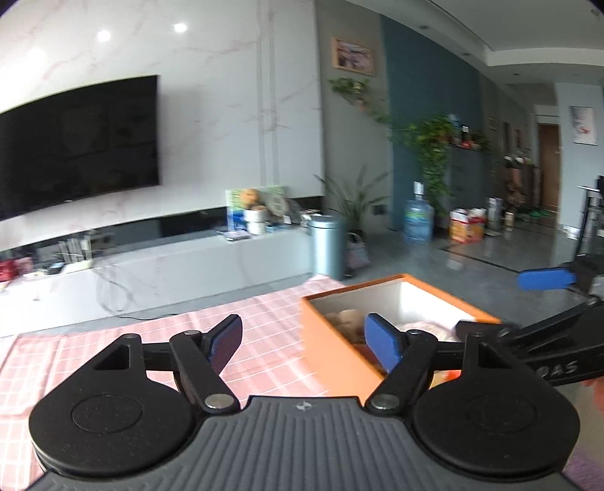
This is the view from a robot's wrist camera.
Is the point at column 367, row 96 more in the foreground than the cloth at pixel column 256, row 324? nope
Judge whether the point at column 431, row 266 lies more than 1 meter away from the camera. yep
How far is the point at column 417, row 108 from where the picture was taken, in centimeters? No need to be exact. approx. 240 centimeters
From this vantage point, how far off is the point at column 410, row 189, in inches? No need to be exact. approx. 101 inches
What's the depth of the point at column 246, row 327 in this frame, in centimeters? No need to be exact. approx. 56 centimeters
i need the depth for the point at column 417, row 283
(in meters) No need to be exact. approx. 0.47 meters
